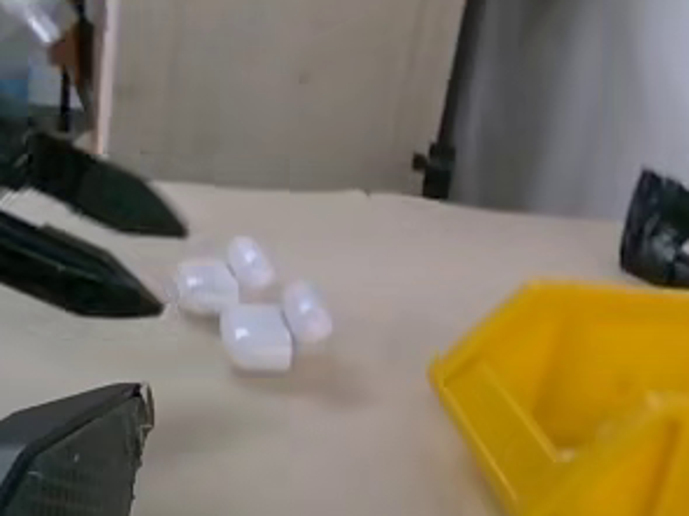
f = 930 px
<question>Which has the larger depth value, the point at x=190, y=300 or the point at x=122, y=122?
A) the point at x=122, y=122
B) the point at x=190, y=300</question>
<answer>A</answer>
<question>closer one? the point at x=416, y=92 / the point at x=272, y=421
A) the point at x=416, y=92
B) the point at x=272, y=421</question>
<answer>B</answer>
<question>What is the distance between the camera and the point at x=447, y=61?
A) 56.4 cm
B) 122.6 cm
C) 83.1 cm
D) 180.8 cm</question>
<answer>B</answer>
